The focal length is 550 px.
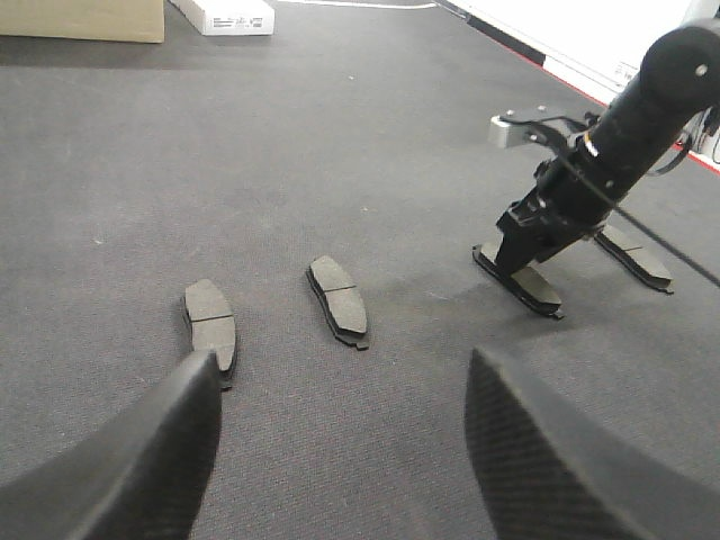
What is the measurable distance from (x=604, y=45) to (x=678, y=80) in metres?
0.815

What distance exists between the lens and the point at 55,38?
906mm

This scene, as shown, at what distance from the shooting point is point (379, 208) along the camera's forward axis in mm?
640

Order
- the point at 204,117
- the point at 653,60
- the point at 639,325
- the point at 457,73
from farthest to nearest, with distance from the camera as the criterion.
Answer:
1. the point at 457,73
2. the point at 204,117
3. the point at 639,325
4. the point at 653,60

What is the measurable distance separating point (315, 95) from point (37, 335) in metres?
0.589

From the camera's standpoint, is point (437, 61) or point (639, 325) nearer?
point (639, 325)

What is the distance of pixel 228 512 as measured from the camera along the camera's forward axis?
34.0cm

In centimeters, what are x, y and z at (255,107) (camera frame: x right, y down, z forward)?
(-13.1, -20.0, 81.1)

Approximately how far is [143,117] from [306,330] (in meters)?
0.425

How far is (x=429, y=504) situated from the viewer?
36.4 centimetres

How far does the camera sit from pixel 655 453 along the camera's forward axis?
420 mm

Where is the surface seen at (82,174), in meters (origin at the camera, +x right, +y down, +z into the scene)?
(-0.284, -0.075, 0.603)

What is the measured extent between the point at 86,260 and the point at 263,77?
0.517 m

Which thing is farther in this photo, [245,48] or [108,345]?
[245,48]

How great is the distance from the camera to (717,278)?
2.059ft

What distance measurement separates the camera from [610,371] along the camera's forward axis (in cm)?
48.6

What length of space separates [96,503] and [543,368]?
0.459 meters

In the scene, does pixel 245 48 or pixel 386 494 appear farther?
pixel 245 48

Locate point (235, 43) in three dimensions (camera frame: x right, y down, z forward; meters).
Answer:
(-0.203, -0.371, 1.028)

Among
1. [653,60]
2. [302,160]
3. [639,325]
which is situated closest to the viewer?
[653,60]

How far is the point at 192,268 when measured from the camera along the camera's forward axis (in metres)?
0.508

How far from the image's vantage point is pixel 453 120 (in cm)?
88.8

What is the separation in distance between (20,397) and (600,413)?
42.9cm
